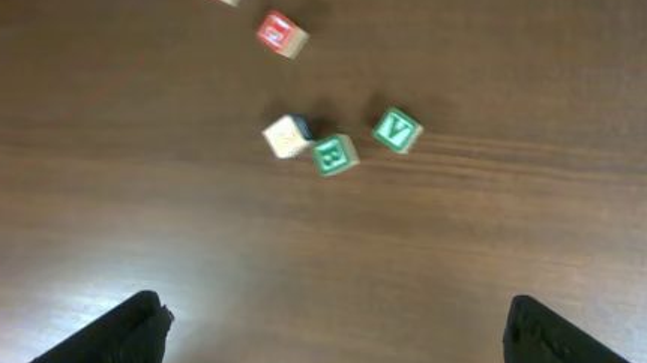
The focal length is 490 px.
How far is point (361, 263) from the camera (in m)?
0.46
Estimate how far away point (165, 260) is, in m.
0.53
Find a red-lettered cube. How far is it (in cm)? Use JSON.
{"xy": [281, 35], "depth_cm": 45.7}
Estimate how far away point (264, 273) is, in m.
0.49
